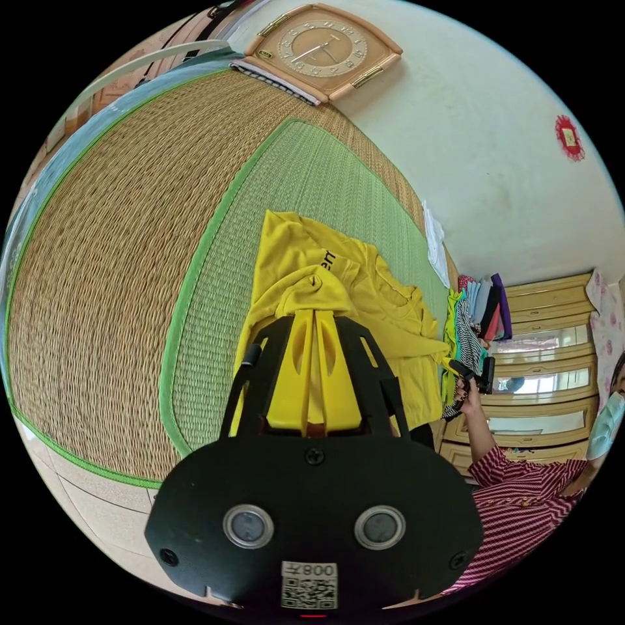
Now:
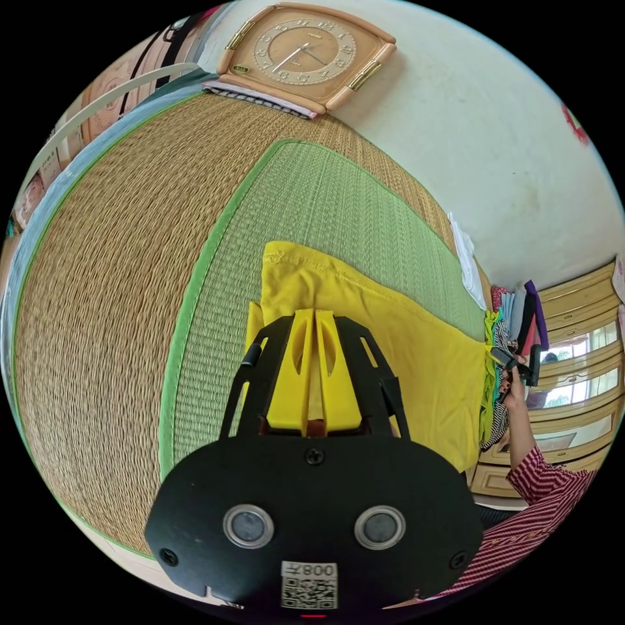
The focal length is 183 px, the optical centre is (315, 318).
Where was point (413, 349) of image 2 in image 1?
[379, 285]
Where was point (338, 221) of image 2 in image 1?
[326, 184]
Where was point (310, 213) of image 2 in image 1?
[307, 175]
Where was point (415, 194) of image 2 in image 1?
[392, 180]
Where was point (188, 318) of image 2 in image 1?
[223, 217]
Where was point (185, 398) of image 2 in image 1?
[212, 267]
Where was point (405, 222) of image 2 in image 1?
[379, 198]
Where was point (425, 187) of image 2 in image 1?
[403, 176]
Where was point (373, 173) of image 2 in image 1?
[357, 157]
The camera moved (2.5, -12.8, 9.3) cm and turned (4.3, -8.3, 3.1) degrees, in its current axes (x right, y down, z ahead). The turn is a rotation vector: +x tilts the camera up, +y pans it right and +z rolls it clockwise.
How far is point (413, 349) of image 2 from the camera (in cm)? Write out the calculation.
In image 1: (379, 285)
Lens distortion: too large to triangulate
Depth ~ 34.5 cm
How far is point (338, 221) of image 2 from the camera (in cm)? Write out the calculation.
In image 1: (326, 184)
Lens distortion: too large to triangulate
Depth ~ 31.4 cm
